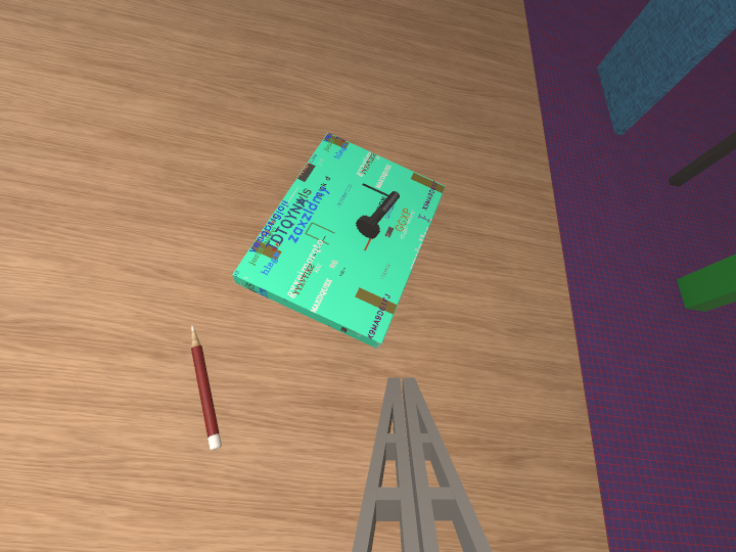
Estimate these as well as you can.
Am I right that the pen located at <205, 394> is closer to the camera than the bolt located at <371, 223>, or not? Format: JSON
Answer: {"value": true}
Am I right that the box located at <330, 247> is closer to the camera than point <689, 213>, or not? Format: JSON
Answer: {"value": true}
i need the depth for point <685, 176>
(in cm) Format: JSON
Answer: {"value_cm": 179.5}
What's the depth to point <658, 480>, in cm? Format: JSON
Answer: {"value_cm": 122.4}
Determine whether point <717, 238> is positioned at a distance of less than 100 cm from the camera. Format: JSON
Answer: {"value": false}
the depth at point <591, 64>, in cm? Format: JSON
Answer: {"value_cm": 218.2}
